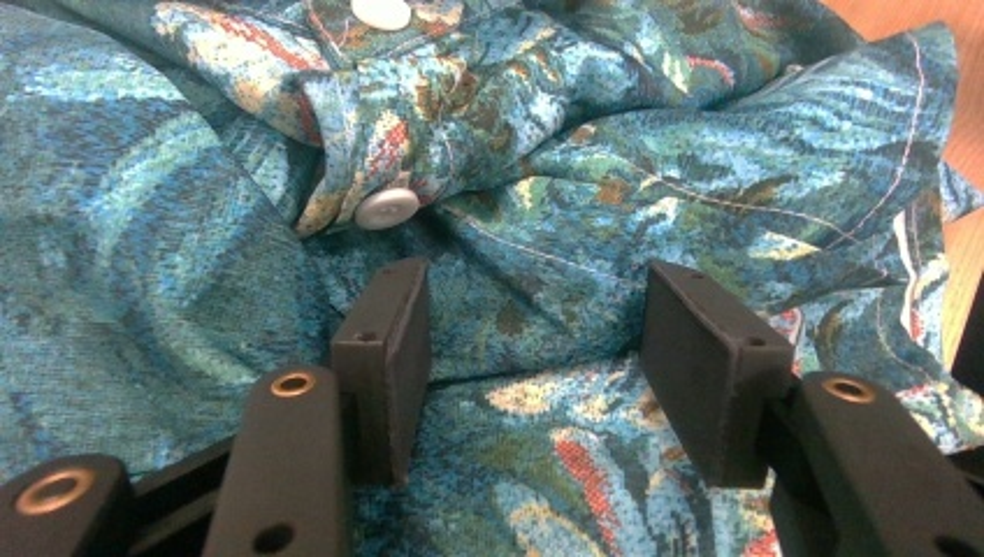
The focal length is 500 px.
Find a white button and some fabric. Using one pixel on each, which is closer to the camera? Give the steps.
White button: pixel (391, 205), depth: about 9.0 cm
Fabric: pixel (692, 133), depth: about 11.8 cm
Comparison: 9.0 < 11.8
Answer: white button
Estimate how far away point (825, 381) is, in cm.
6.5
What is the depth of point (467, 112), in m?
0.10
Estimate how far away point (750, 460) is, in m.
0.07
